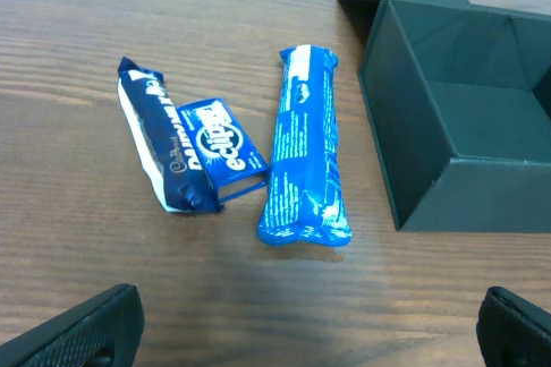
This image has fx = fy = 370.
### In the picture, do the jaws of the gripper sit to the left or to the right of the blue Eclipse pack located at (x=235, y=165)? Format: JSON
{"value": "right"}

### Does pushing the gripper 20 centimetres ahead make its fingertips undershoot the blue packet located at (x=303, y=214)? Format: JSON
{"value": false}

